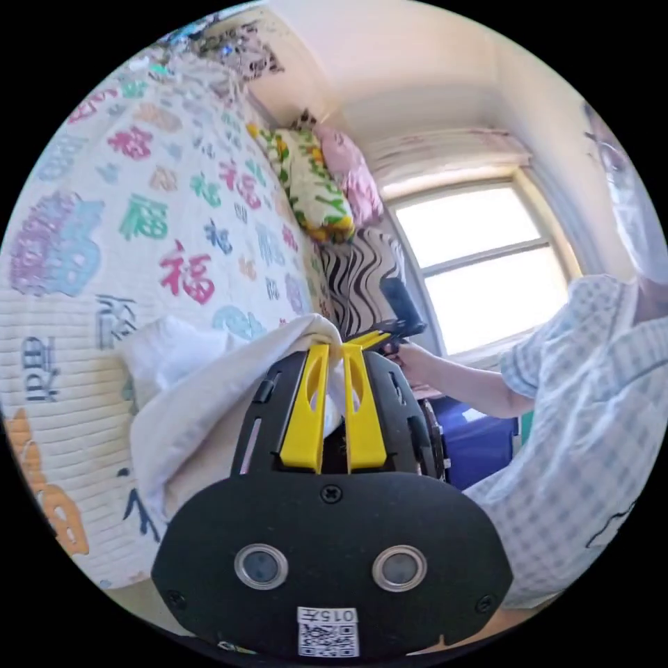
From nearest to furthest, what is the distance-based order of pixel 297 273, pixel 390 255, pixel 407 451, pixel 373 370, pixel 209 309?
pixel 407 451, pixel 373 370, pixel 209 309, pixel 297 273, pixel 390 255

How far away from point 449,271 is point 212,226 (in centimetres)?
162.1

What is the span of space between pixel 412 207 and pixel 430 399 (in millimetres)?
1671

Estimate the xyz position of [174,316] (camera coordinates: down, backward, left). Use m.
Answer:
(-0.037, -0.240, 0.260)

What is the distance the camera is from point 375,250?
96.5cm

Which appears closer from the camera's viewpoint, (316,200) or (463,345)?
(316,200)

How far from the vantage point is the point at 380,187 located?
1.360 m

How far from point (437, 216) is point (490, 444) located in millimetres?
1801

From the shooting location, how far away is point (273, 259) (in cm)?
58.8

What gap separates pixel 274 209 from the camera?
0.693 metres

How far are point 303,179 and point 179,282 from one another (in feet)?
3.341

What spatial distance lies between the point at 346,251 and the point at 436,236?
949 mm

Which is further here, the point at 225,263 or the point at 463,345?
the point at 463,345

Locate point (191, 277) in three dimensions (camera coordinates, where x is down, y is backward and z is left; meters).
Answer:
(-0.114, -0.283, 0.269)

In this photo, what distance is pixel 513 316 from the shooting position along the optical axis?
3.946ft

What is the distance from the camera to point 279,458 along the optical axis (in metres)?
0.062

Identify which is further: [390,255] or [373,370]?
[390,255]

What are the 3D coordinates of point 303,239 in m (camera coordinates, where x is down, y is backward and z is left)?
(-0.522, -0.928, 0.190)

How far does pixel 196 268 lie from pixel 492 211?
7.425ft

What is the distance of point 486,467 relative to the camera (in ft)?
1.907

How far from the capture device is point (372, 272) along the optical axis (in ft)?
2.999

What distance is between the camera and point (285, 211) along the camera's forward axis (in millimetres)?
803

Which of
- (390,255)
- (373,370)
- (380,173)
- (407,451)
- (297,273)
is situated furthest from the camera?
(380,173)
